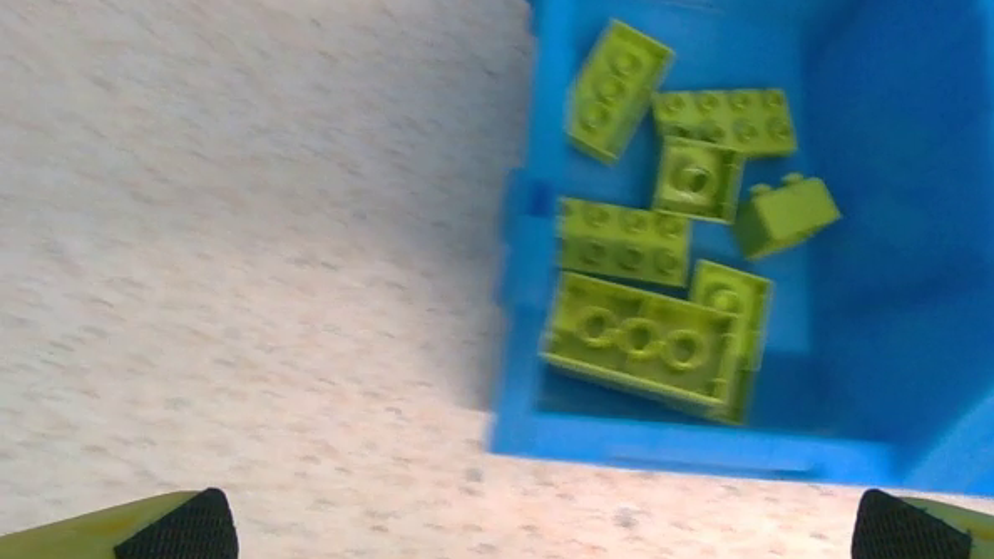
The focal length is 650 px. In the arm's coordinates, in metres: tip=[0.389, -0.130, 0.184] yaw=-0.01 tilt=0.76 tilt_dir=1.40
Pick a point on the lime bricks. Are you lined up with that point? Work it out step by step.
Lime bricks: pixel (661, 248)
Spot straight below the gripper: (479, 494)
Offset right in the picture ≈ 0.072 m
Offset up in the picture ≈ 0.100 m
Picture right, in the arm's axes = (cos(yaw), sin(yaw)) = (cos(-0.01), sin(-0.01)) = (1.000, -0.010)
Picture up, in the arm's axes = (-sin(yaw), cos(yaw)) = (0.010, 1.000)
Move = offset right × picture right + offset up × picture up = 0.072 × (1.000, -0.010) + 0.100 × (0.010, 1.000) = (0.073, 0.099) m
Goal = tip + move = (0.389, -0.130) + (0.073, 0.099) = (0.462, -0.031) m
Length of the move = √(0.073² + 0.099²) = 0.123 m
Lined up (within 0.02 m)? 0.123 ≥ 0.02, so no
